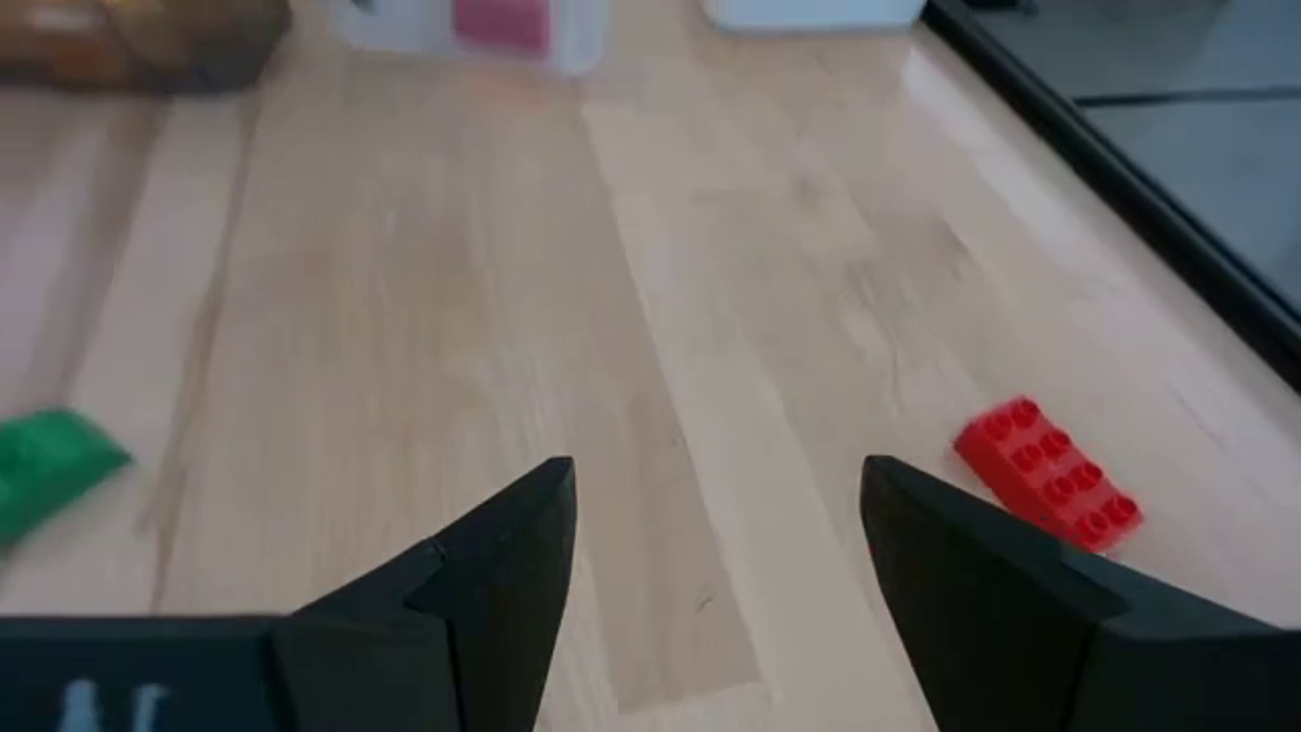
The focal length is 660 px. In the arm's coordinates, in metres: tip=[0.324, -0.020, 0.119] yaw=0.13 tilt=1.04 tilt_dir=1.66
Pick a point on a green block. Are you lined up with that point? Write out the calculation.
Green block: pixel (62, 456)
Where the gripper would land if it went straight down: (664, 679)
Error right in the picture ≈ -0.197 m
Error up in the picture ≈ 0.058 m
Picture right, in the arm's axes = (cos(yaw), sin(yaw)) = (cos(0.13), sin(0.13)) = (0.992, 0.130)
Picture up, in the arm's axes = (-sin(yaw), cos(yaw)) = (-0.130, 0.992)
Move = error right × picture right + error up × picture up = -0.197 × (0.992, 0.130) + 0.058 × (-0.130, 0.992) = (-0.203, 0.032) m
New position = tip + move = (0.324, -0.020) + (-0.203, 0.032) = (0.121, 0.012) m
Distance to move = √((-0.203)² + 0.032²) = 0.206 m
Lined up (within 0.02 m)? 0.206 ≥ 0.02, so no
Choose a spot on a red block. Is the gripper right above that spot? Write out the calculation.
Red block: pixel (1049, 484)
Where the gripper would land if it went straight down: (664, 679)
Error right in the picture ≈ 0.140 m
Error up in the picture ≈ 0.064 m
Picture right, in the arm's axes = (cos(yaw), sin(yaw)) = (cos(0.13), sin(0.13)) = (0.992, 0.130)
Picture up, in the arm's axes = (-sin(yaw), cos(yaw)) = (-0.130, 0.992)
Move = error right × picture right + error up × picture up = 0.140 × (0.992, 0.130) + 0.064 × (-0.130, 0.992) = (0.131, 0.082) m
New position = tip + move = (0.324, -0.020) + (0.131, 0.082) = (0.455, 0.062) m
Distance to move = √(0.131² + 0.082²) = 0.155 m
Lined up (within 0.02 m)? 0.155 ≥ 0.02, so no
